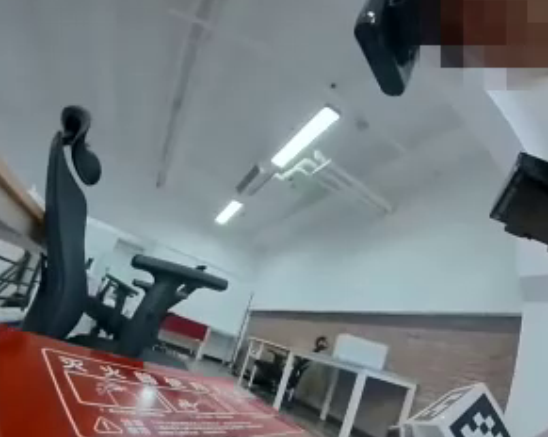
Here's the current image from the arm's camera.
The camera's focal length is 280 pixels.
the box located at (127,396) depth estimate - 0.18 m
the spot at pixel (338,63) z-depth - 2.90 m
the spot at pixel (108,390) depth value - 0.17 m
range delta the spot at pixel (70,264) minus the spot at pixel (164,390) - 0.44 m
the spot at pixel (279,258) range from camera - 5.96 m
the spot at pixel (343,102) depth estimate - 3.00 m
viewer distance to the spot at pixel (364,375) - 2.06 m
